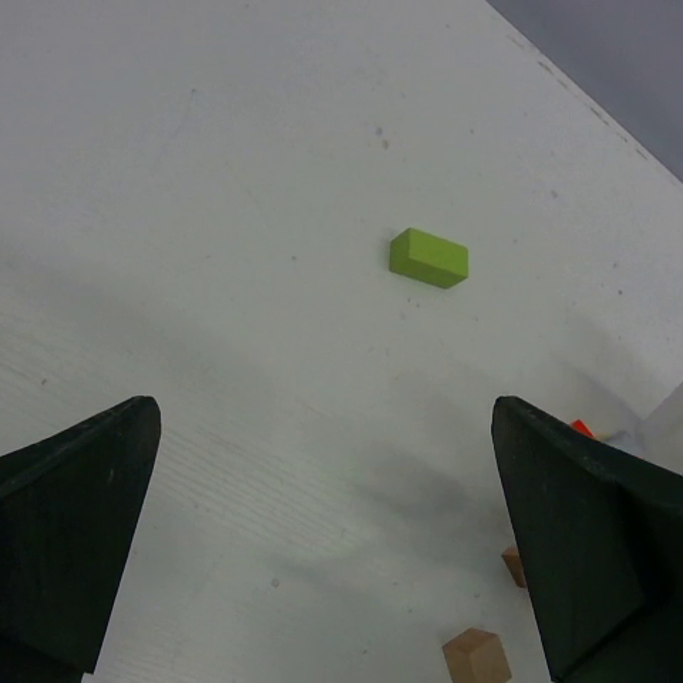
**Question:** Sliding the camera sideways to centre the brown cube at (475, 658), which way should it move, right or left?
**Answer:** right

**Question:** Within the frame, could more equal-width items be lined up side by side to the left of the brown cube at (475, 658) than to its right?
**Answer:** yes

